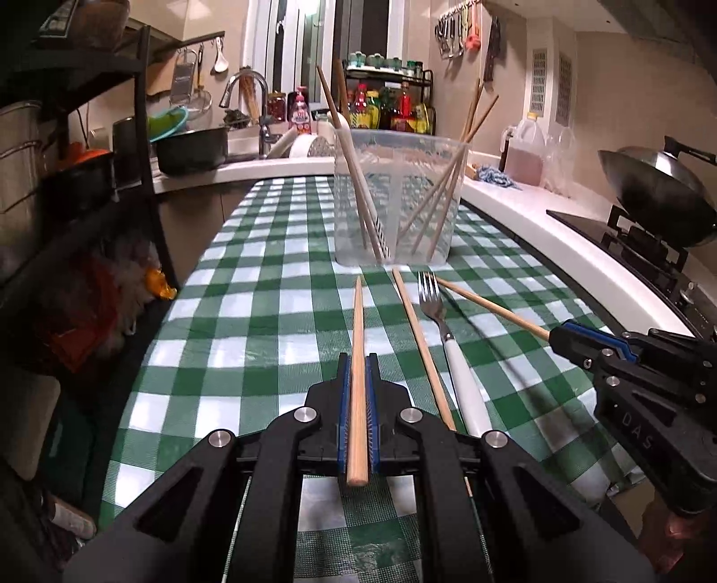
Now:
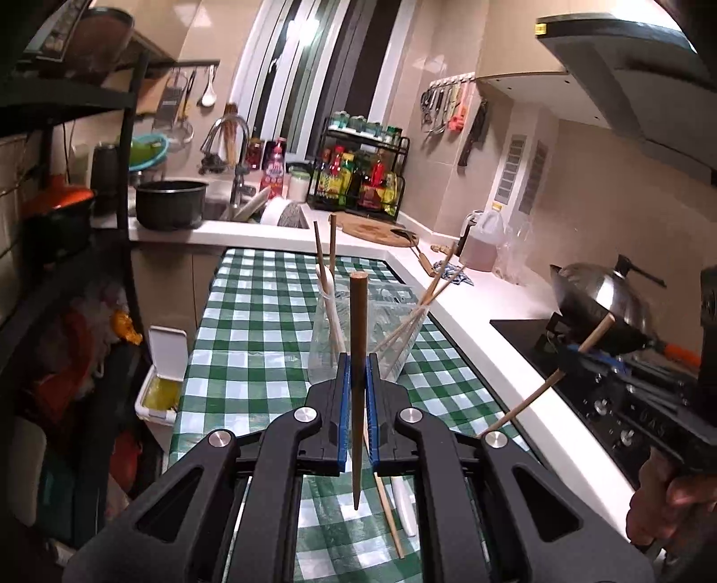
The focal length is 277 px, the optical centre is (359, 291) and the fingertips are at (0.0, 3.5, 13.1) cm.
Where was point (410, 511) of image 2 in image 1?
[480, 412]
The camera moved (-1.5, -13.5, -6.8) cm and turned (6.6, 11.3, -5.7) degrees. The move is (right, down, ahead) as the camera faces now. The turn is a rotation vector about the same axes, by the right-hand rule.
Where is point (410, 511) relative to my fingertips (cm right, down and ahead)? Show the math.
Same point in image 1: (480, 412)
Lens distortion: too large to triangulate
Depth by eye ≈ 22.5 cm
Right of the camera ≈ 5.5 cm
Down from the camera ≈ 23.8 cm
From the fingertips = (right, down, depth) - fingertips = (5.5, 23.8, 22.5) - (0.0, 3.5, 13.1) = (5.5, 20.3, 9.4) cm
Would the fingertips close on that exact spot? no
